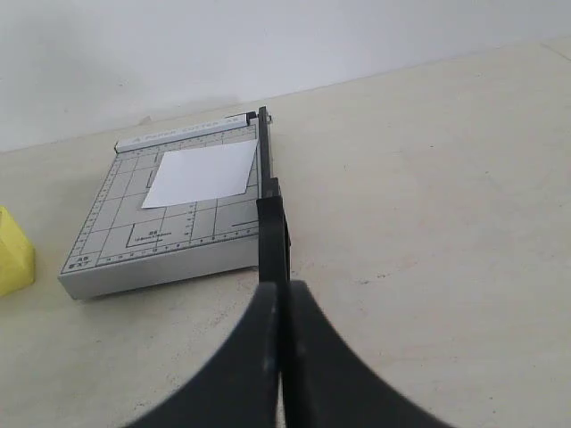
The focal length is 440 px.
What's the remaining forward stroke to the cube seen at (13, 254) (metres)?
Around 0.262m to go.

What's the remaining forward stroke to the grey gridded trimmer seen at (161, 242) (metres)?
Around 0.235m to go.

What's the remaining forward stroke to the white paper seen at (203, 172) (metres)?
Around 0.328m to go.

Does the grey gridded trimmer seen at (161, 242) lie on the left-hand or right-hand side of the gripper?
The answer is left.

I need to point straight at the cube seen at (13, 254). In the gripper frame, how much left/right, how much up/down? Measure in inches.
It's 9.6in to the left and 4.8in down in the gripper's frame.

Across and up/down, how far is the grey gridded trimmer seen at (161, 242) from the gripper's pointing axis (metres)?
Go 0.100m to the left and 0.096m down.

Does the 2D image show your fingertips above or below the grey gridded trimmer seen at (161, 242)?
In the 2D image, the fingertips are below the grey gridded trimmer seen at (161, 242).

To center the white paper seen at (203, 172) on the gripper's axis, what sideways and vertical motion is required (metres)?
You'd move 0.078m to the left and 0.063m down.

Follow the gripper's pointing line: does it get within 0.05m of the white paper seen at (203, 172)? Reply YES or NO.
NO.

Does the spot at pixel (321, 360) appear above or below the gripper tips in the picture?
In the picture, the spot at pixel (321, 360) is below the gripper tips.

